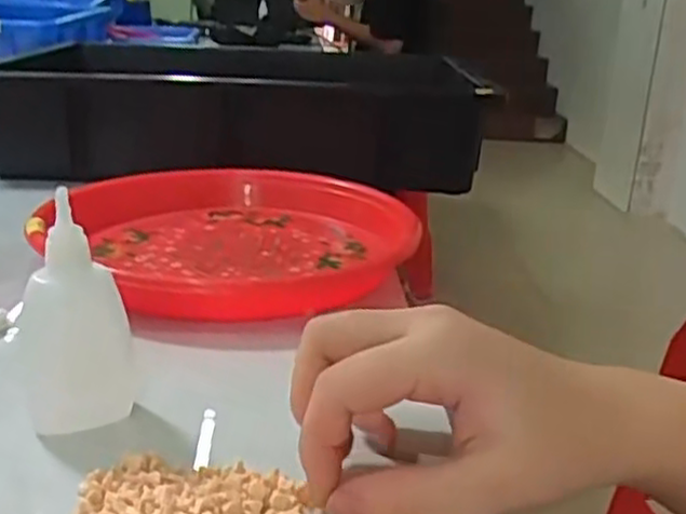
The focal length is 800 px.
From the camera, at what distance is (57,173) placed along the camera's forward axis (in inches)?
24.89

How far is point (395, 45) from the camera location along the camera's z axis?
72.80 inches

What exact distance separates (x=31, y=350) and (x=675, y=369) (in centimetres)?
114.1

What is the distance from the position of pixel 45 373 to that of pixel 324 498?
12.1 cm

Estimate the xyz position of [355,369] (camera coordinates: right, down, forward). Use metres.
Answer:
(0.004, 0.037, 0.265)

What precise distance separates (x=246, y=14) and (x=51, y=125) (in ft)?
4.550

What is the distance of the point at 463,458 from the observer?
0.853 feet

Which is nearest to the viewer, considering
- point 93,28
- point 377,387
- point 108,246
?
point 377,387

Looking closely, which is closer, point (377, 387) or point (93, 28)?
point (377, 387)

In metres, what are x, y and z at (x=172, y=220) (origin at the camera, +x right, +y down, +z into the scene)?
(-0.119, -0.025, 0.554)

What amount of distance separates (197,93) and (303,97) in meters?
0.083

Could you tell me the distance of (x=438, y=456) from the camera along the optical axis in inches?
12.26

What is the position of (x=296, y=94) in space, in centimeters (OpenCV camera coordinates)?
(-3.7, -12.8, 62.6)

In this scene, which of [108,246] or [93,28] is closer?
[108,246]

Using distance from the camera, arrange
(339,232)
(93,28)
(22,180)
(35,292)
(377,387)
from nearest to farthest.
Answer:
(377,387), (35,292), (339,232), (22,180), (93,28)

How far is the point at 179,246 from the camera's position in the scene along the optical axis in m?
0.514

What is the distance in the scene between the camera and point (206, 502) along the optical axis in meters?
0.255

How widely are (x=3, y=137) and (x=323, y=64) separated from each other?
39.3cm

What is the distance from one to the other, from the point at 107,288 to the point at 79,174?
13.81 inches

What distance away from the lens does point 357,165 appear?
0.666 metres

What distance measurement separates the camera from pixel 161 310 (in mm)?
412

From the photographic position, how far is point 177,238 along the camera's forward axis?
0.525 m
